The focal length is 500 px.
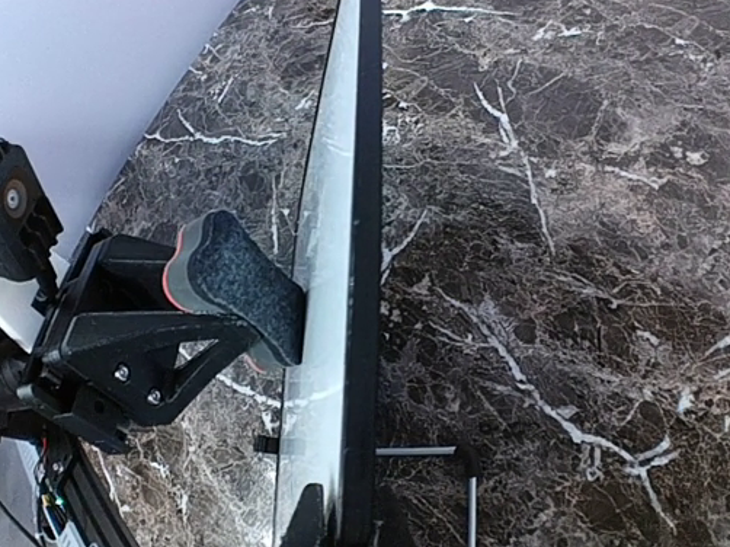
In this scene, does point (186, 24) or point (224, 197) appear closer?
point (224, 197)

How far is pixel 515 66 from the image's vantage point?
1.261 feet

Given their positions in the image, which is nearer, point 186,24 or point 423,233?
point 423,233

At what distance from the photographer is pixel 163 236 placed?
54.0 cm

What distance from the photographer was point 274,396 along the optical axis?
391 millimetres

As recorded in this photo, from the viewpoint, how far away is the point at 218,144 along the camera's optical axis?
0.55m

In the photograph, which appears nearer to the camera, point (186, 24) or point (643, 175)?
point (643, 175)

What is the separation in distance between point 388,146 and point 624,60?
0.21 meters

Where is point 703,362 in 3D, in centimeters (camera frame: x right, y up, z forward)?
(20.3, -5.6, 25.0)

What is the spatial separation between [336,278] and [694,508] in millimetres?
266

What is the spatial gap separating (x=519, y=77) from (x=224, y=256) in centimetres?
31.2

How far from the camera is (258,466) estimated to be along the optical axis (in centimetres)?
37.6

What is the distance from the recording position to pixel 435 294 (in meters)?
0.35

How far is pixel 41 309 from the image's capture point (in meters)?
0.19

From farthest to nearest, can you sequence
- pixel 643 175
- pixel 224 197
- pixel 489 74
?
pixel 224 197 > pixel 489 74 > pixel 643 175

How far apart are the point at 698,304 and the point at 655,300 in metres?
0.03

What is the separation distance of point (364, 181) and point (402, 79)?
38.1cm

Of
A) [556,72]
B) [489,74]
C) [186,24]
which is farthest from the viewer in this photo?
[186,24]

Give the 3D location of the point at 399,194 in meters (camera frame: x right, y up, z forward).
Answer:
(0.028, 0.064, 0.400)

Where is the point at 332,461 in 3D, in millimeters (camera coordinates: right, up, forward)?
(-6, -35, 88)

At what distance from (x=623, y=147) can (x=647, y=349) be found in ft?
0.47

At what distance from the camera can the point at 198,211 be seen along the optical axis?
0.52 m

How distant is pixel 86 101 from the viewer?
23.95 inches
